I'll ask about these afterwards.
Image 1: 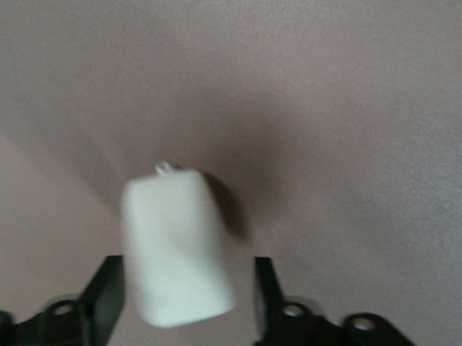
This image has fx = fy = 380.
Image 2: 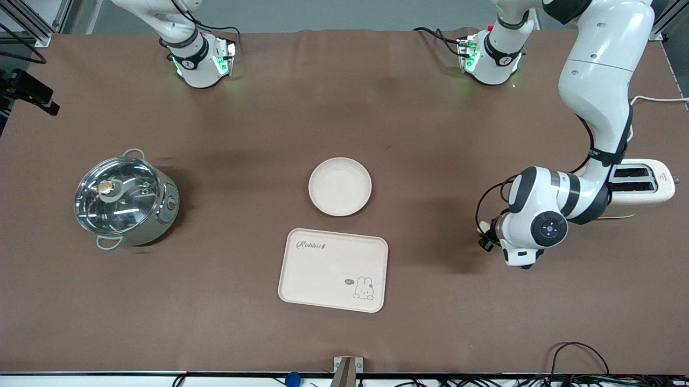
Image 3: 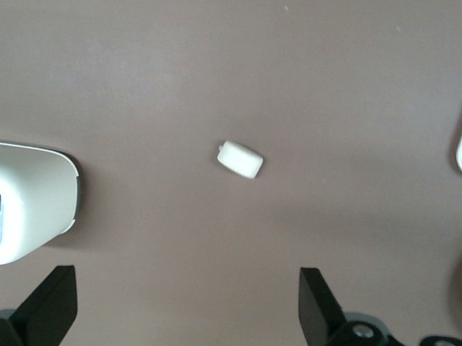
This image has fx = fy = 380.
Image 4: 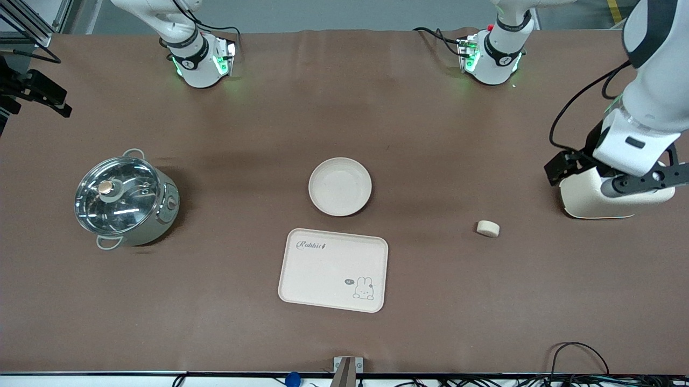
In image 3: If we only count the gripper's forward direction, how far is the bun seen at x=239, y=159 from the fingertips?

39.0 cm in the pointing direction.

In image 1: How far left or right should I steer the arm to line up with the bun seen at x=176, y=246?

Should be 0.4 cm left.

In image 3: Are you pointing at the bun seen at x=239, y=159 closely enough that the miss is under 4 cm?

no

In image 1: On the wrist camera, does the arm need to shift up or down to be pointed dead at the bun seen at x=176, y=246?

Up.

